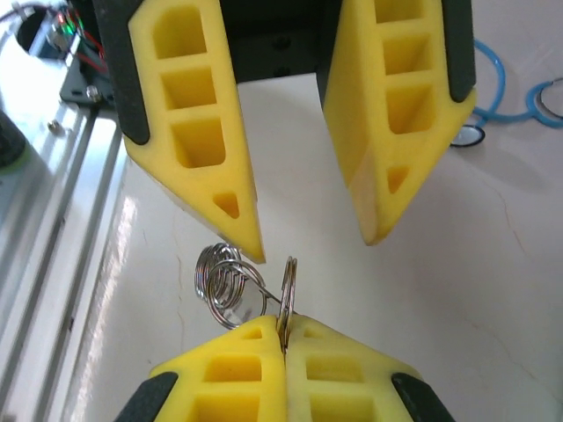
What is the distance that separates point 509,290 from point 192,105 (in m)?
0.38

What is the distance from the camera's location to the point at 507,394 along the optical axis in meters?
0.30

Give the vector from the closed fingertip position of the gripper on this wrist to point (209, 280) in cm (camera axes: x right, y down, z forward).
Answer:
(-6.2, 2.7, 20.4)

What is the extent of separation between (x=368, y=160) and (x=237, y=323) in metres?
0.25

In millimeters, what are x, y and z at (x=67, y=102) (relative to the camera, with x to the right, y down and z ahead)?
(-219, -112, 352)

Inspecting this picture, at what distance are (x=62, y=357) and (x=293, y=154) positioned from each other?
27.3cm

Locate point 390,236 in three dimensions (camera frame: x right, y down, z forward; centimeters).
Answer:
(11.1, 2.5, 34.9)

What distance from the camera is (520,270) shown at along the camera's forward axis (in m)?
0.35

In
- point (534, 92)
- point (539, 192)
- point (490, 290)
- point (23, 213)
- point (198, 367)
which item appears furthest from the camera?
point (534, 92)

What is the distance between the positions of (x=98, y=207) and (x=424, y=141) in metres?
0.31

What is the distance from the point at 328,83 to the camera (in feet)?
0.38

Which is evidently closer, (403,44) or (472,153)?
(403,44)

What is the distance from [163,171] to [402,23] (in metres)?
0.06

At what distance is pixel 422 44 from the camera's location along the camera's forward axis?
7.8 centimetres

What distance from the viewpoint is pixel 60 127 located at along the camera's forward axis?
33.9 centimetres

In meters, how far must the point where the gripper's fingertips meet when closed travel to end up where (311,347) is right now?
0.02

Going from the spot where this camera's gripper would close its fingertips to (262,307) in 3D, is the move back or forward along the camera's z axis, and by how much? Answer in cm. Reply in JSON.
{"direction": "forward", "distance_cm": 21.0}

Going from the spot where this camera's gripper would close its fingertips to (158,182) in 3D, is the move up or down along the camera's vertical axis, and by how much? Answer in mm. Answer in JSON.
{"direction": "up", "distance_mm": 40}

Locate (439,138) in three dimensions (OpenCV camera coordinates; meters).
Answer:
(0.036, -0.016, 0.078)

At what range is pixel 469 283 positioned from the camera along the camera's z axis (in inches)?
13.42

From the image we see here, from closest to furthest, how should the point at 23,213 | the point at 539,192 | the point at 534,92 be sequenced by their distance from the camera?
the point at 23,213 → the point at 539,192 → the point at 534,92

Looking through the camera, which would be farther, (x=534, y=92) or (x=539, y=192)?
(x=534, y=92)

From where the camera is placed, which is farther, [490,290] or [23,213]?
[490,290]

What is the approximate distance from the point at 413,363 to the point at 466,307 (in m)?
0.08

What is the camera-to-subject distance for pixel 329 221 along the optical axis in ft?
1.13

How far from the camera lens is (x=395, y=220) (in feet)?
0.26

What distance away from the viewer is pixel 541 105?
0.46m
